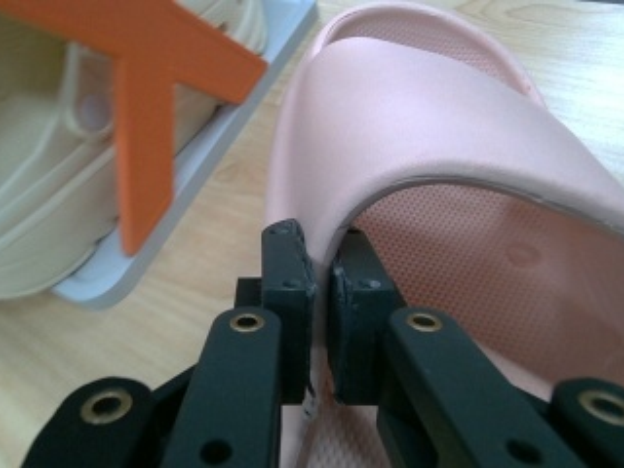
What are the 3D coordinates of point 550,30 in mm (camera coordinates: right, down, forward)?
(137, -118, 256)

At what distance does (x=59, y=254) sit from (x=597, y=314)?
20.7 centimetres

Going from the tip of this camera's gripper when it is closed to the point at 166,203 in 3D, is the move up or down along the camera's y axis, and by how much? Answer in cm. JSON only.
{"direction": "up", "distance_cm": 2.2}

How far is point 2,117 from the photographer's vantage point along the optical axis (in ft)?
0.694

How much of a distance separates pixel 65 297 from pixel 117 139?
0.085 meters

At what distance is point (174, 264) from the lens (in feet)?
0.693

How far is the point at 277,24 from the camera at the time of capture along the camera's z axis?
280mm

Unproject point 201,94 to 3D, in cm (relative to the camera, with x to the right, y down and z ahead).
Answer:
(-6.1, -7.7, 23.0)

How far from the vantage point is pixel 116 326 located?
0.198 meters

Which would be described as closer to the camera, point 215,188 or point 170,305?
point 170,305

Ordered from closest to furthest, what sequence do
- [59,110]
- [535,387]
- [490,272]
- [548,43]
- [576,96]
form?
[535,387]
[490,272]
[59,110]
[576,96]
[548,43]

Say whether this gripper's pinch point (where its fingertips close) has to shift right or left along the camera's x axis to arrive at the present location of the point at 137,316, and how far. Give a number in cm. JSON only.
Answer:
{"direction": "left", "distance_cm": 8.4}

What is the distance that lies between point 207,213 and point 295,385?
6.28 inches

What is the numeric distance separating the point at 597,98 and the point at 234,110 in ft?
0.623

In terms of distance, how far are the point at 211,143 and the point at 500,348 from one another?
0.177 metres

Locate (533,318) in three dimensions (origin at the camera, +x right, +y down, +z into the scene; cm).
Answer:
(6.5, 2.5, 13.2)

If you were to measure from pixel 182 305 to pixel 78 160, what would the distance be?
8.2 centimetres

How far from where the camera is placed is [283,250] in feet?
0.290

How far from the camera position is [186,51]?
7.52 inches

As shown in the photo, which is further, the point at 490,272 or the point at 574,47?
the point at 574,47

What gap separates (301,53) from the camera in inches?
10.95

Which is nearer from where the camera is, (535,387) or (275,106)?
(535,387)

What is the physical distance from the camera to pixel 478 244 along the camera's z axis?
0.151 metres

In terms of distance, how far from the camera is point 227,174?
0.236 m

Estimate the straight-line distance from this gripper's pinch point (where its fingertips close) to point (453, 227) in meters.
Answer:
0.068

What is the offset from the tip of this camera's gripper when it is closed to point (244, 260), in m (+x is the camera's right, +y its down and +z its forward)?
(-0.032, 0.006, 0.093)

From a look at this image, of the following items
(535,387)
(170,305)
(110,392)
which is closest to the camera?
(110,392)
